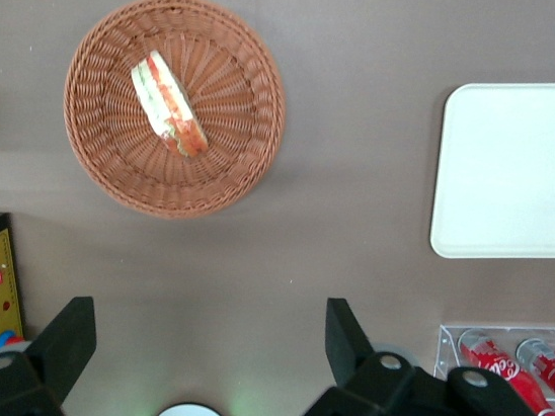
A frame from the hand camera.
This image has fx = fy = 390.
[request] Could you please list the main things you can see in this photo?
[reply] Wicker basket, sandwich, white tray, red cans, black gripper
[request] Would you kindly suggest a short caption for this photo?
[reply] Robot gripper above a grey tabletop with food and drinks
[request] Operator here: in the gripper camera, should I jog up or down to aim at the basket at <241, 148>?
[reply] Up, in the image.
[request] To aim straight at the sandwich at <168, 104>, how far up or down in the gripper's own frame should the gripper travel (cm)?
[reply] 8.8 cm up relative to the gripper axis.
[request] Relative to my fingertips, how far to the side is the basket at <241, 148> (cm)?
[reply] My estimate is 1.3 cm to the right.
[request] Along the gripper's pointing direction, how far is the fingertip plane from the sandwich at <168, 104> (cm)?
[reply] It's 32.2 cm.
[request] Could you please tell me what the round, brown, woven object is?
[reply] It is a wicker basket.
